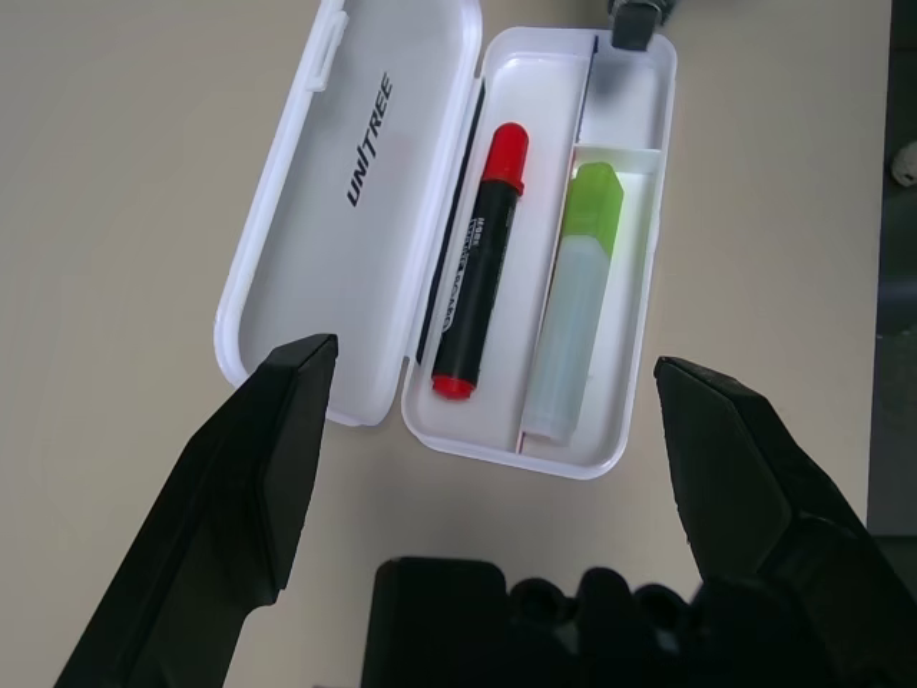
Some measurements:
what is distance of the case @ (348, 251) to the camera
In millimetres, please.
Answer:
roughly 197 millimetres
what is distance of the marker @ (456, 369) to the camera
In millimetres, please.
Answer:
roughly 219 millimetres
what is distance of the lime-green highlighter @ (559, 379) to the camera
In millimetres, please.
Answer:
roughly 211 millimetres
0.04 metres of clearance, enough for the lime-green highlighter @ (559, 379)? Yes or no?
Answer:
yes
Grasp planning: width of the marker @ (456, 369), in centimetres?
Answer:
roughly 1.7 centimetres
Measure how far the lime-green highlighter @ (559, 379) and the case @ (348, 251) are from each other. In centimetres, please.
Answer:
roughly 8.9 centimetres
